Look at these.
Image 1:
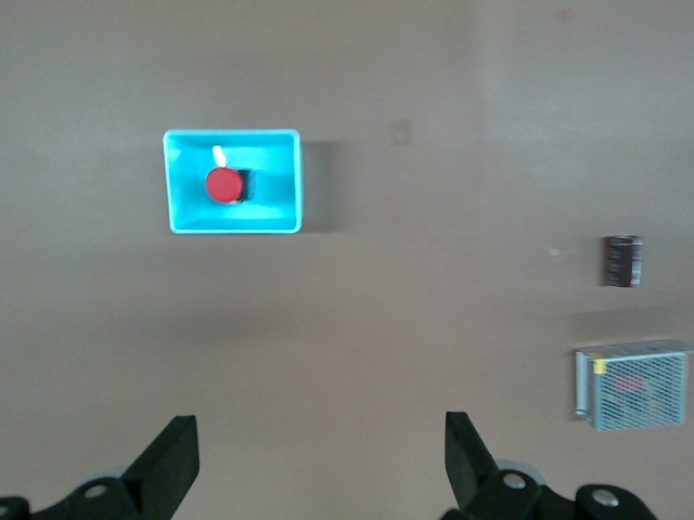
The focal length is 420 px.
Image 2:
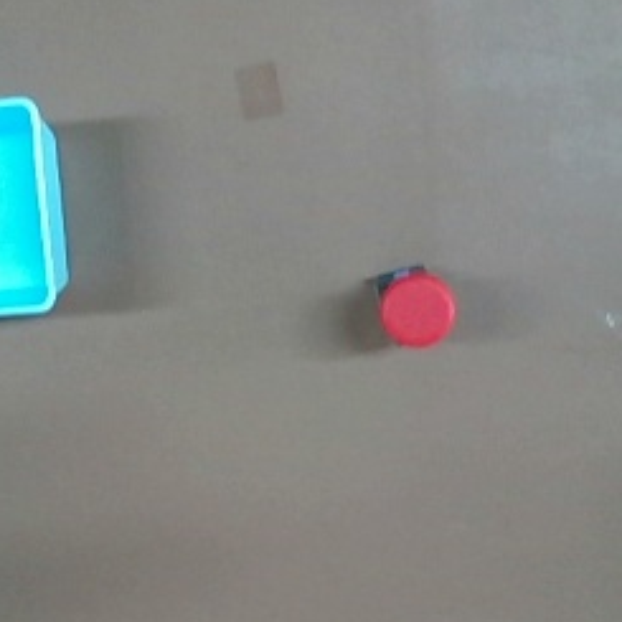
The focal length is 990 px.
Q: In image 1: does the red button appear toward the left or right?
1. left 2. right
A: 1. left
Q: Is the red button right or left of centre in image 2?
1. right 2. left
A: 1. right
